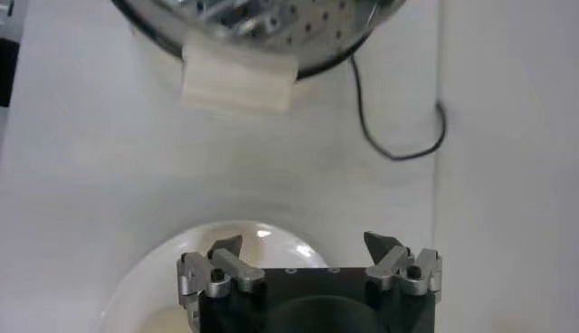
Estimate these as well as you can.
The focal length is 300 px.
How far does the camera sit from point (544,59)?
0.569 m
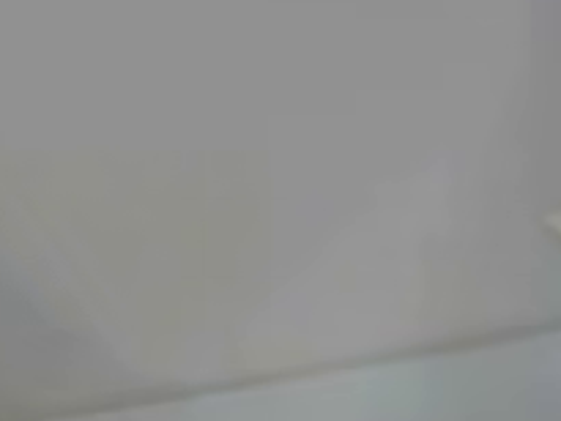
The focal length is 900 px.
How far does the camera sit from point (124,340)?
0.706 m
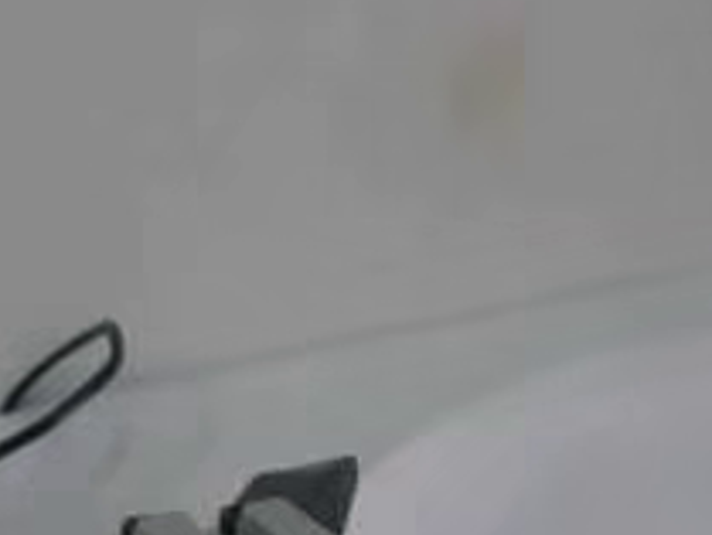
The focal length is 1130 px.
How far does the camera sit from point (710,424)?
0.479 m
